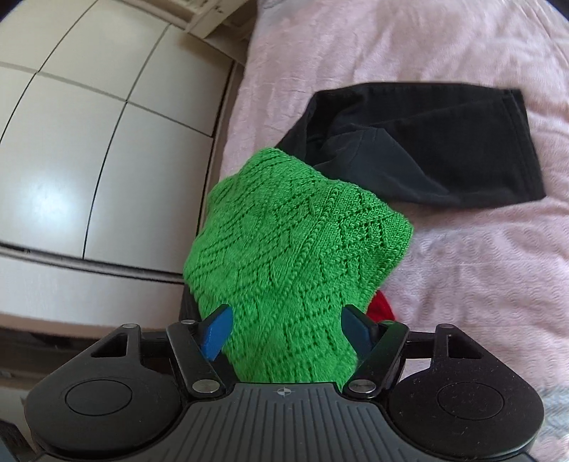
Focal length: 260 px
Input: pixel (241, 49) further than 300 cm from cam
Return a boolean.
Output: False
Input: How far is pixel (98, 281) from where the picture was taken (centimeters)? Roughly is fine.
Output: 104 cm
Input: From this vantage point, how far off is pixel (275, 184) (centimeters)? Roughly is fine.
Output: 30 cm
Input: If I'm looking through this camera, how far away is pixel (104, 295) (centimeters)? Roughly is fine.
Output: 105 cm
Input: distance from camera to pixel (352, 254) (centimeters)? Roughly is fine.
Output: 23 cm
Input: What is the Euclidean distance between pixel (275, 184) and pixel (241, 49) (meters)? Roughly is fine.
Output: 1.83 m
